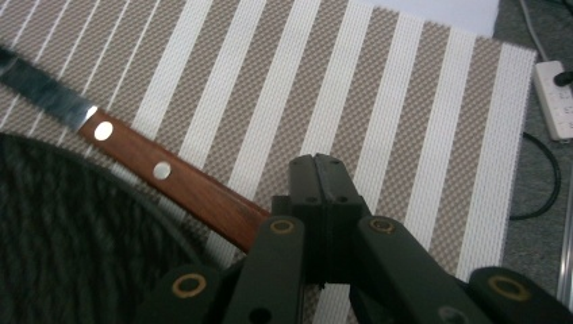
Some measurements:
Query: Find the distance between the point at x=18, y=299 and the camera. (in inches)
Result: about 3.7 in
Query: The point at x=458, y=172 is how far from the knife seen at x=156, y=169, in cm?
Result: about 10.8 cm
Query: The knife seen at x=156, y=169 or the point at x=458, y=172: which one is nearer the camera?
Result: the knife seen at x=156, y=169
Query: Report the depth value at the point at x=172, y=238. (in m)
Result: about 0.086 m
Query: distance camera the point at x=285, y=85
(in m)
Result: about 0.119 m
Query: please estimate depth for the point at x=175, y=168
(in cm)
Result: about 8.7 cm
